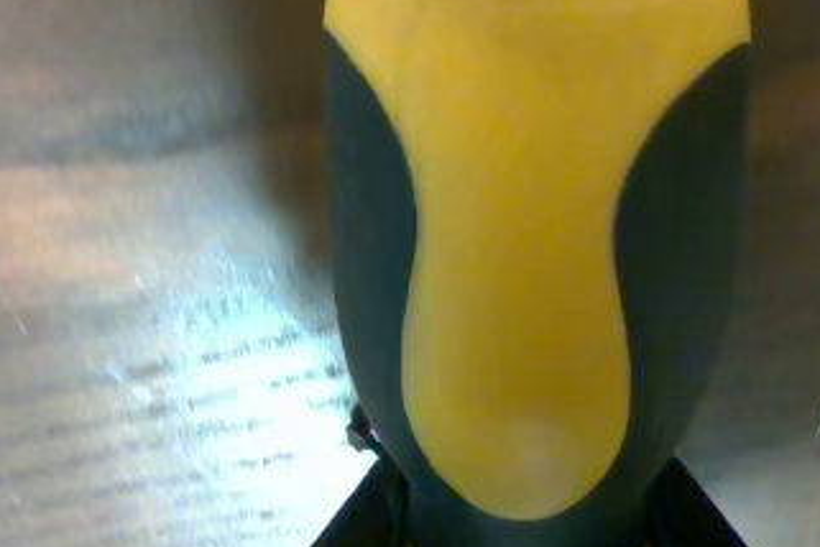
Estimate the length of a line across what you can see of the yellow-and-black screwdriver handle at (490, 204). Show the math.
Actual size ~ 3.4 cm
Edge pixels: (333, 204), (742, 204)
Apparent size = 742 - 333 = 409 px
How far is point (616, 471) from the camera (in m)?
0.068
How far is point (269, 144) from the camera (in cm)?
7.8
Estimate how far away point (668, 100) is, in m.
0.061
